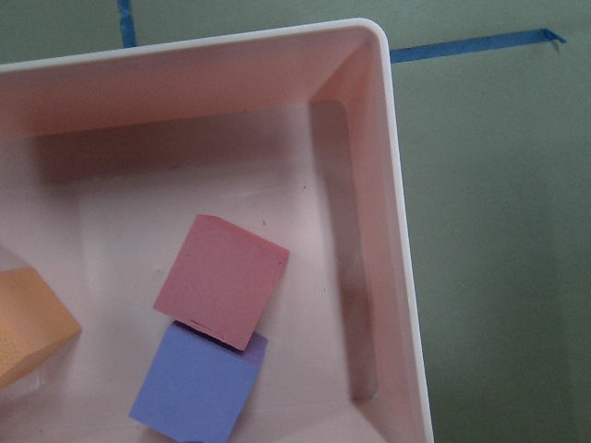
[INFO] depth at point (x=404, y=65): 31.6 centimeters
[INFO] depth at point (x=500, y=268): 31.5 centimeters
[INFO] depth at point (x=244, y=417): 31.2 centimeters
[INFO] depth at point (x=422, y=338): 31.4 centimeters
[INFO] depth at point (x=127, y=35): 32.0 centimeters
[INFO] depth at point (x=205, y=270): 25.5 centimeters
